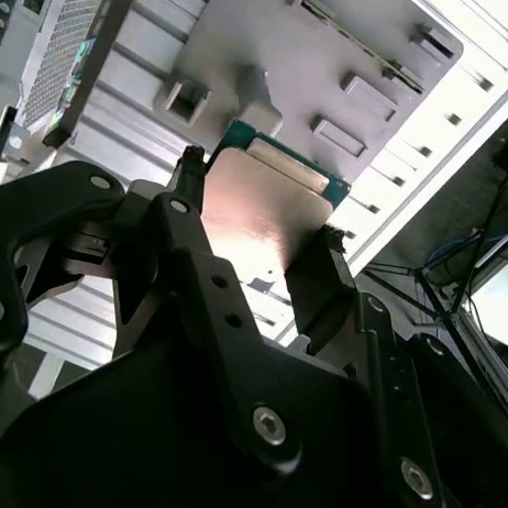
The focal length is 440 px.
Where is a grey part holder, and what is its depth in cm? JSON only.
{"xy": [354, 56], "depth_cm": 39.7}
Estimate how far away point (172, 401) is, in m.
0.067
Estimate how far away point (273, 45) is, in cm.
39.5
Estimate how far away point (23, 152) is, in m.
0.355
